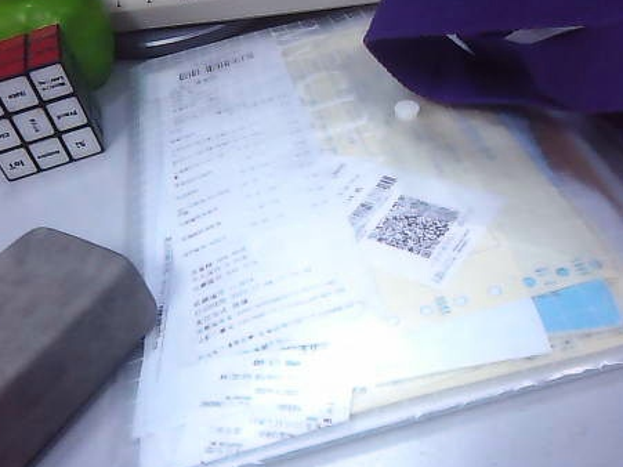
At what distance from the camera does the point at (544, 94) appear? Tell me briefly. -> About 266 mm from the camera.
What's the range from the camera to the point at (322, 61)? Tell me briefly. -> Looks like 377 mm.
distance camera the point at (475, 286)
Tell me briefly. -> About 227 mm from the camera.
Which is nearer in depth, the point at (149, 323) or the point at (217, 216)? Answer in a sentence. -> The point at (149, 323) is nearer the lens.
